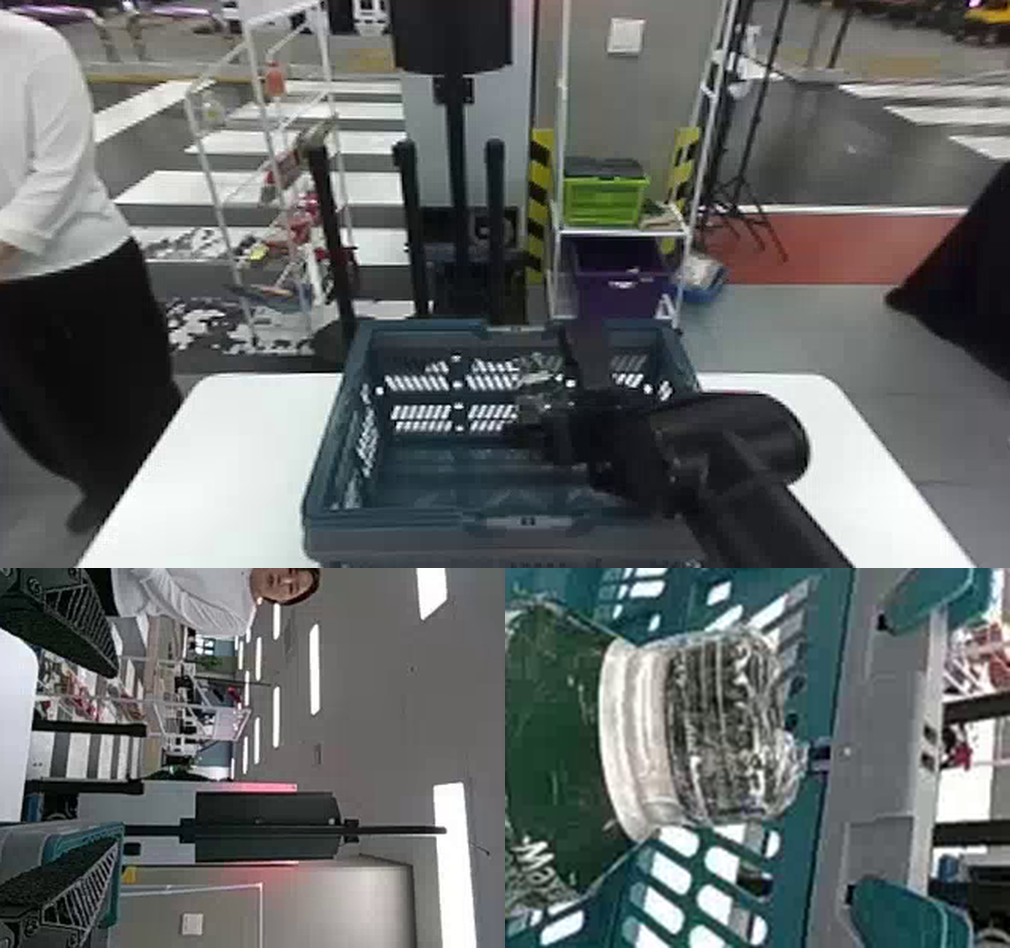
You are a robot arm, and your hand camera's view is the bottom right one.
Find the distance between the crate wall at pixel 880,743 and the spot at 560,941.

0.16 m

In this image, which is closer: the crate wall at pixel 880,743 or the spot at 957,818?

the crate wall at pixel 880,743

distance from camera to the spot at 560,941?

0.26 m

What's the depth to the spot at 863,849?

0.17 m

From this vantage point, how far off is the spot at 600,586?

0.37 m

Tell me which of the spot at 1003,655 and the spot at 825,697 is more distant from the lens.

the spot at 1003,655

